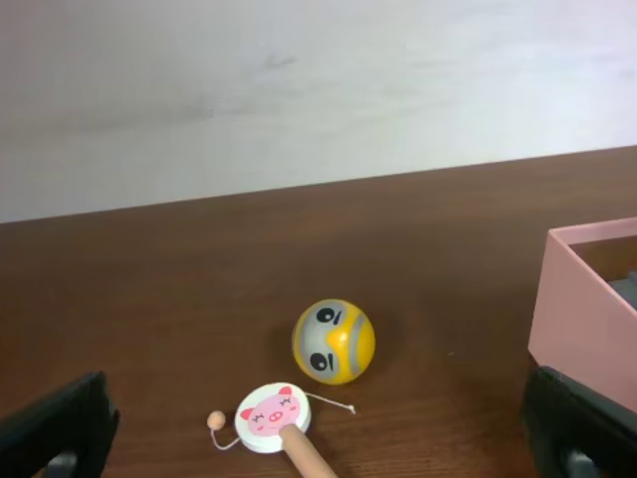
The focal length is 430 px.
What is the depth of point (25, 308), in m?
0.448
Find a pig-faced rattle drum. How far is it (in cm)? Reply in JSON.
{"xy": [272, 416], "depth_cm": 28.1}
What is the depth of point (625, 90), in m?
0.581
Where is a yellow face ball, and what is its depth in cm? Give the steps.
Location: (335, 331)
Edges: (303, 371), (363, 312)
Size in the image = sqrt((363 - 303)**2 + (371 - 312)**2) = 84 px
Physical size ~ 5.6 cm
Depth = focal length * physical size / size in the image = 430 * 5.6 / 84 = 28.7 cm
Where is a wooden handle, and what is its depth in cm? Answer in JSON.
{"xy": [311, 457], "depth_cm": 25.1}
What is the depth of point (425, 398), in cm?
29.1
